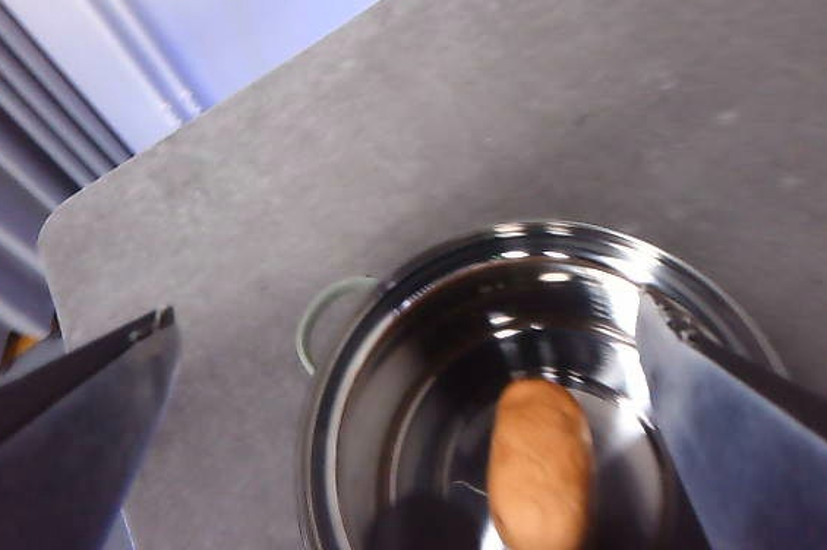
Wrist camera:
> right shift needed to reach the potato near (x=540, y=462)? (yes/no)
Yes
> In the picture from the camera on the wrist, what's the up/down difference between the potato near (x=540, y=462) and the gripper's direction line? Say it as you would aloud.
Down: seventeen centimetres
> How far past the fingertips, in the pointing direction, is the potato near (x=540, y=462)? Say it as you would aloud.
Fifteen centimetres
